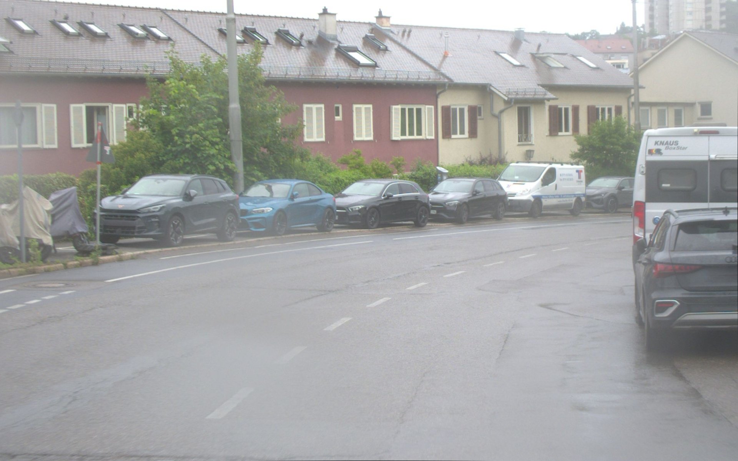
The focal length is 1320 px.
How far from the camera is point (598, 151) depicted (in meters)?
59.8

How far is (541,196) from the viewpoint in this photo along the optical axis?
47.3 meters

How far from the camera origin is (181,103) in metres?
40.1

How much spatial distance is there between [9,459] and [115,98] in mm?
38397

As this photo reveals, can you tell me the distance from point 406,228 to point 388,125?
16275 millimetres

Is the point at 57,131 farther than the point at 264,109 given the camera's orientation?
Yes

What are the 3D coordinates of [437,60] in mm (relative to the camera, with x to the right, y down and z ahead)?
(3224, -7406, 59289)

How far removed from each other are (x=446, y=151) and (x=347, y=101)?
6.55 metres

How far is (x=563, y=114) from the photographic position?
208 ft

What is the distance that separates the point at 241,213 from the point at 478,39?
1360 inches

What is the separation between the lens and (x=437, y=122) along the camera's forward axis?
189 feet

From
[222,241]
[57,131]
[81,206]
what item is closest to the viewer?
[81,206]

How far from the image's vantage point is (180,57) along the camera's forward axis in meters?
40.8

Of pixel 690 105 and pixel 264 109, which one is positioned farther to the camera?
pixel 690 105

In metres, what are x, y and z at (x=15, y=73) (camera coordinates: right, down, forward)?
(-11.11, -4.79, 41.73)

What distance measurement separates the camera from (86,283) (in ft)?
69.4

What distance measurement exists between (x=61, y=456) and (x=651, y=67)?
69.2 metres

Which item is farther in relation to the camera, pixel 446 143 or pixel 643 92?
pixel 643 92

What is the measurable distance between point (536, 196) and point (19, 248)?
88.2ft

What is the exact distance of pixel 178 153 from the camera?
37726mm

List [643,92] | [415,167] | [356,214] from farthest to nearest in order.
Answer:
[643,92] → [415,167] → [356,214]

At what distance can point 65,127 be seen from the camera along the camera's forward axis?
143 feet

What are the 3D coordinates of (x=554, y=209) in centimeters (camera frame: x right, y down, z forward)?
(687, -60, 4804)
